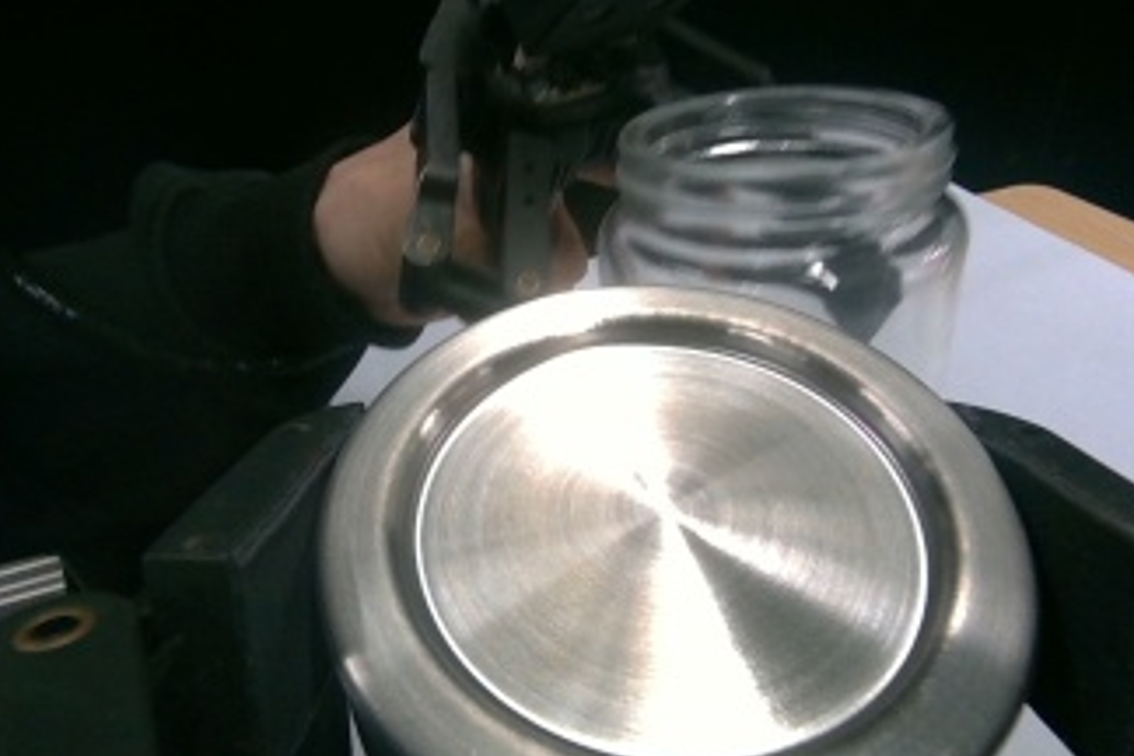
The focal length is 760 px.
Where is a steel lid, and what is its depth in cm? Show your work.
Pixel: (663, 554)
Edges: (320, 556), (1027, 556)
Size in pixels = 1027 - 320 = 707 px
Actual size ≈ 6.7 cm
Distance = focal length × actual size / size in pixels = 760 × 6.7 / 707 = 7.2 cm
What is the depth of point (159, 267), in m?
0.27
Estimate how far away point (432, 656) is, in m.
0.07
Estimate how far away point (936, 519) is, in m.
0.08
